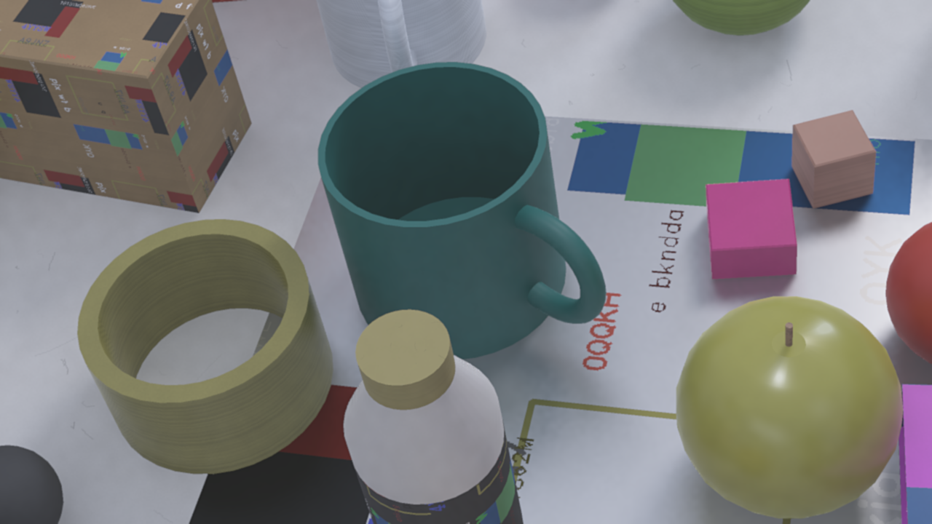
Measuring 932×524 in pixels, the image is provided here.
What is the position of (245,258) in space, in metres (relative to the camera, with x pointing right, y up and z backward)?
(-0.091, 0.001, -0.669)

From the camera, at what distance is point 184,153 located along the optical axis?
71.6 centimetres

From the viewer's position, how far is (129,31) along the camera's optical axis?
27.42 inches

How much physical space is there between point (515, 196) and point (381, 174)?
0.097 metres

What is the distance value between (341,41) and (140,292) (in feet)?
0.545

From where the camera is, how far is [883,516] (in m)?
0.590

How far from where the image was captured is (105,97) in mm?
695

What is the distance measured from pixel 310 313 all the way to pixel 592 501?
0.130m

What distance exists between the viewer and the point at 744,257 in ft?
2.170

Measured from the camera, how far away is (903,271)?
60.5cm

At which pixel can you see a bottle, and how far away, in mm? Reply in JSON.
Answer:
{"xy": [427, 429], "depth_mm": 517}

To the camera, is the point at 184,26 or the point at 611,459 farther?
the point at 184,26

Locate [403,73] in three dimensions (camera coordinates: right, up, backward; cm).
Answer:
(-2.5, 7.6, -66.0)

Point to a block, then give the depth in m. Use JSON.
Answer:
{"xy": [751, 229], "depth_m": 0.663}

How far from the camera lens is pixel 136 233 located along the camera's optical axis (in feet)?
2.414

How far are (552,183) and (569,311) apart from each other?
51mm

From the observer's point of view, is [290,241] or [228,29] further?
[228,29]

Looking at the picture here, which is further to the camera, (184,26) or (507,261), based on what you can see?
(184,26)

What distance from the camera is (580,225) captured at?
2.304ft
